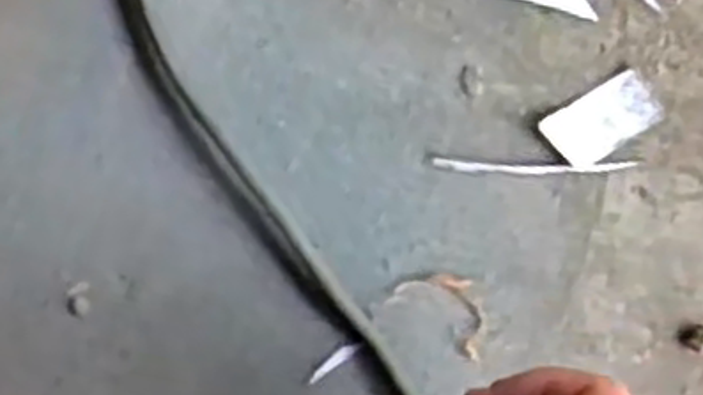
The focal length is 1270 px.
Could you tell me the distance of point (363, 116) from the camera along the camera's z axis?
1.671 ft

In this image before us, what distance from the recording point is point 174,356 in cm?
52.1

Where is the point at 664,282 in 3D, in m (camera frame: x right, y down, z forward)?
(0.125, 0.034, 0.501)

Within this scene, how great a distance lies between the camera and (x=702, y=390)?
1.639 feet

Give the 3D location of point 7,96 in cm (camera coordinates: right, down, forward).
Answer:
(-13.9, -4.1, 52.4)

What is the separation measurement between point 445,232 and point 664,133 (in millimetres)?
97

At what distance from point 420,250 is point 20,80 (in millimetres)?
176

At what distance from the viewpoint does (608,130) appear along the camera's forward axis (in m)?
0.501

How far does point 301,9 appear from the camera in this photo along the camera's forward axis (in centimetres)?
51.3

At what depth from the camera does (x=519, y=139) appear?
505 mm

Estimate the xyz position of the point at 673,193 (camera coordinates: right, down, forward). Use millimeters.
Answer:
(129, -1, 501)

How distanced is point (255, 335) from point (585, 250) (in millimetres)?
136

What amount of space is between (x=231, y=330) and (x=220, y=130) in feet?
0.264

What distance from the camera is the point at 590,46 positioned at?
0.502 meters

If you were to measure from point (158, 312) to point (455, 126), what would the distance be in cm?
14.2

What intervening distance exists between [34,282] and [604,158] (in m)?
0.235

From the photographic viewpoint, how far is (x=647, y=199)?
1.645 feet

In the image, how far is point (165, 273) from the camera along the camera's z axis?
1.707 ft
